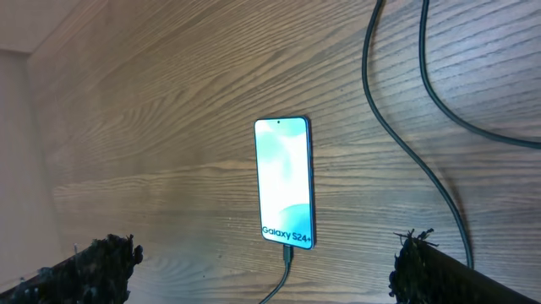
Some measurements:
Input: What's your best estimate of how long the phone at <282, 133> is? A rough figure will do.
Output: 158 millimetres.
